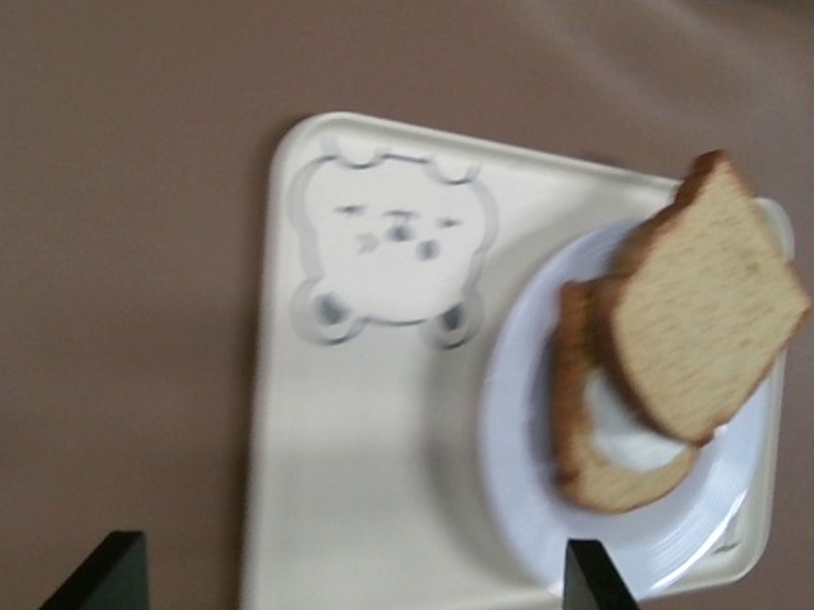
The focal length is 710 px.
- the plate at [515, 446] left-right relation to gripper: Right
- forward distance from fingertips along the tool axis to the plate: 9.2 inches
- lateral move to align with the slice: 7.0 inches right
- jaw tips to the tray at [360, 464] forward along the gripper's pointing direction: 7.6 inches
- the slice approach-axis distance ahead of gripper: 8.8 inches
- wrist-cam vertical offset from the tool axis to the slice: 1.4 inches up
